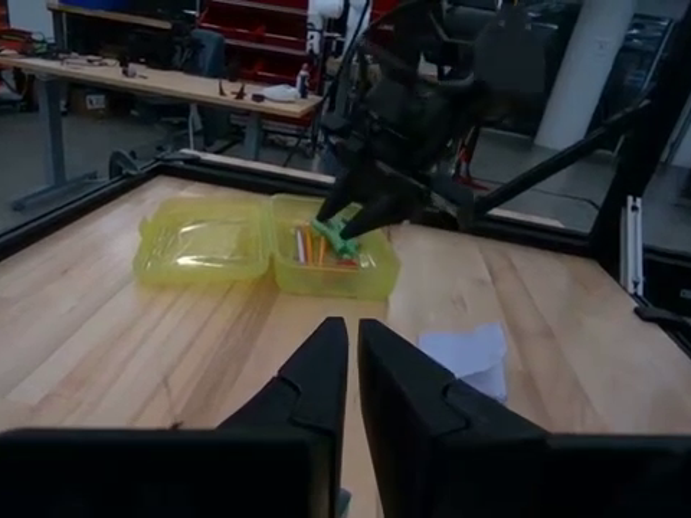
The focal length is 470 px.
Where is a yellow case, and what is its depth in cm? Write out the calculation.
Pixel: (205, 235)
Edge pixels: (141, 240), (267, 240)
Size in pixels = 267 - 141 = 126 px
Real size ≈ 14.4 cm
Distance from the camera = focal length * real size / size in pixels = 470 * 14.4 / 126 = 53.7 cm
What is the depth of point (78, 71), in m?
2.204
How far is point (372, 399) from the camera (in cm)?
8.9
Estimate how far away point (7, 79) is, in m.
3.780
